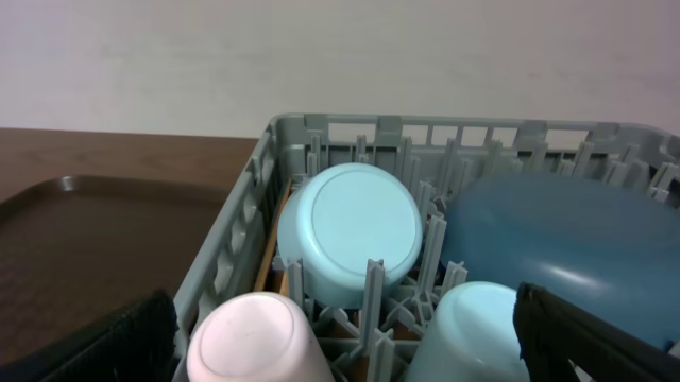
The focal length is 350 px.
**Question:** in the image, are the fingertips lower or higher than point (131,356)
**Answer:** higher

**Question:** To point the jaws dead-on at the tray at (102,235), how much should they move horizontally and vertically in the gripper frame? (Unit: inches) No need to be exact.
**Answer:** 10 inches left, 5 inches down

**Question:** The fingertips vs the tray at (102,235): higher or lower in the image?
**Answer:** lower

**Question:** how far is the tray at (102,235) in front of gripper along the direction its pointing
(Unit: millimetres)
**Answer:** 249 millimetres

